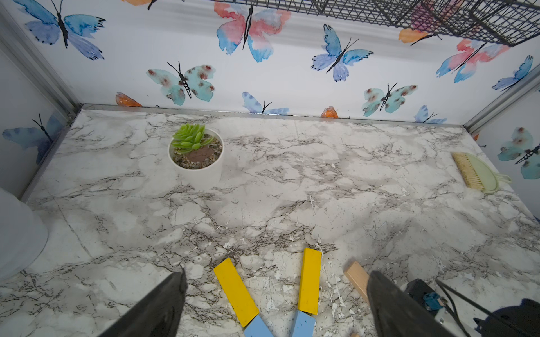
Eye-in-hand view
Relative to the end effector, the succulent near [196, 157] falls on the left.
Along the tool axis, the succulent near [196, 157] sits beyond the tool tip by 0.232 metres.
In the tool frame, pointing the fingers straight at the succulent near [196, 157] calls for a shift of 0.129 metres to the left and 0.036 metres down.
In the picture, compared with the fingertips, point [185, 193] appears higher.
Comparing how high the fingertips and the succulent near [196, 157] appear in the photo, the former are lower.
